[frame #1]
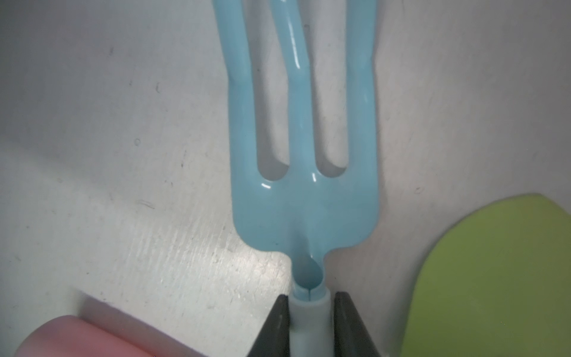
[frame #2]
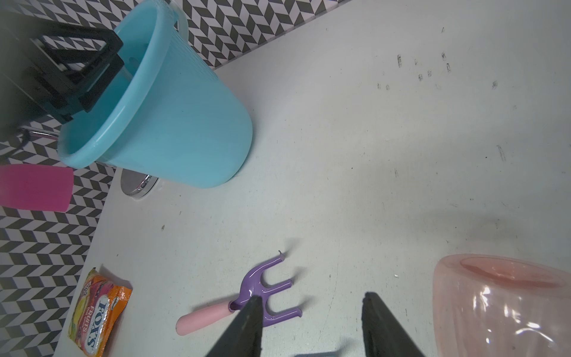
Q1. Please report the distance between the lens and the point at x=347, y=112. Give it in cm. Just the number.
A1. 29.1

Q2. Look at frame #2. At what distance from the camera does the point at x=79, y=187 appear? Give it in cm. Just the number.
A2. 53.7

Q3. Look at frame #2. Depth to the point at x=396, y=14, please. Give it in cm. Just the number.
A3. 30.4

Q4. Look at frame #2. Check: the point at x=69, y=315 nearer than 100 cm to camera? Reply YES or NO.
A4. YES.

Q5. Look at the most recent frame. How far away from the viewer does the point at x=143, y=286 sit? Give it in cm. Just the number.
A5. 38.2

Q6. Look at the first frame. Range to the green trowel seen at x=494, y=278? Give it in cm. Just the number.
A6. 8.6

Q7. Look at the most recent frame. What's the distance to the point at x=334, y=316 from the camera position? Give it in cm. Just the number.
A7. 22.0

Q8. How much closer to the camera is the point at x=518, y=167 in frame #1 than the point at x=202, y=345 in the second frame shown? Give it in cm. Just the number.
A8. 20.4

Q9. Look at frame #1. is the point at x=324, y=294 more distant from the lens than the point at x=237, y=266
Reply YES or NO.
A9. NO.

